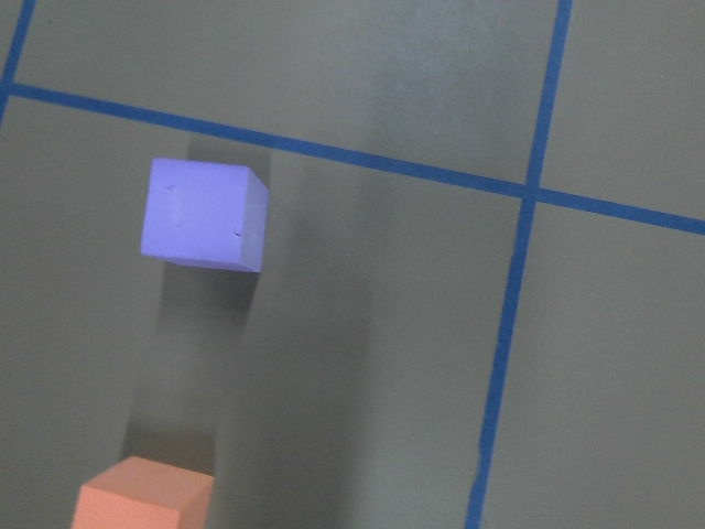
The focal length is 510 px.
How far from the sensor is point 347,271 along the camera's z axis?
0.36 m

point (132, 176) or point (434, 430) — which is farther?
point (132, 176)

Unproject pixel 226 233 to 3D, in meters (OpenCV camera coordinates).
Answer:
(-0.076, -0.018, 0.307)

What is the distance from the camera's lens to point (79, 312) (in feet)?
1.20

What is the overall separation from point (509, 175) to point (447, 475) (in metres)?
0.21

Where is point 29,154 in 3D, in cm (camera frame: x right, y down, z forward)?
(-24.2, -8.1, 37.9)

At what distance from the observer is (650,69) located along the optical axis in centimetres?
37.0

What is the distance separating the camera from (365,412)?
0.35 metres

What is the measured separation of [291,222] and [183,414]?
0.510ft

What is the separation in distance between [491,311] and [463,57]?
0.19 metres

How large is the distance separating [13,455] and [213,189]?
0.24m

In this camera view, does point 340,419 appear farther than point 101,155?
No

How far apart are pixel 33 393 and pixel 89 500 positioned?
114mm

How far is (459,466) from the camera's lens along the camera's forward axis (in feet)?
1.14

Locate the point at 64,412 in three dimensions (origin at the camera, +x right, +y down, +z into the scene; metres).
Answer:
(-0.204, 0.106, 0.359)

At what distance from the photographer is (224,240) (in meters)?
0.31

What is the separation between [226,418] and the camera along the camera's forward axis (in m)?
0.35

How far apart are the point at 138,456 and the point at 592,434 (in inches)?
12.32

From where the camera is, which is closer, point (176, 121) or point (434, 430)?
point (434, 430)

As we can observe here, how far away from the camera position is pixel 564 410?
348mm

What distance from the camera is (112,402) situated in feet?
1.18
